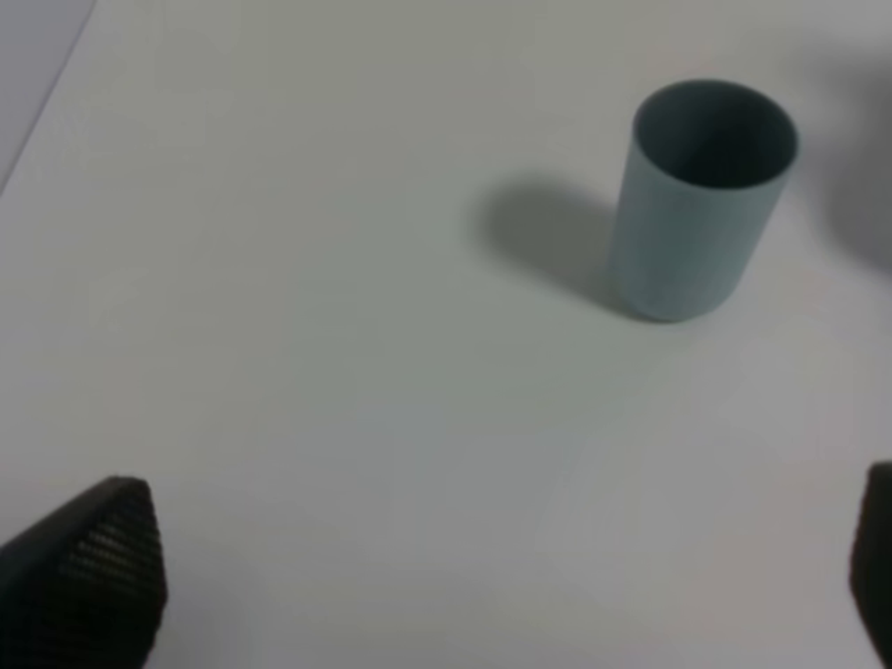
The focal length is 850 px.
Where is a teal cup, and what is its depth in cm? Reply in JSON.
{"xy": [704, 201], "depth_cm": 34.2}
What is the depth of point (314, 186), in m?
0.478
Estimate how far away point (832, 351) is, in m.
0.407
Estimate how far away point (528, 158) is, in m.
0.489
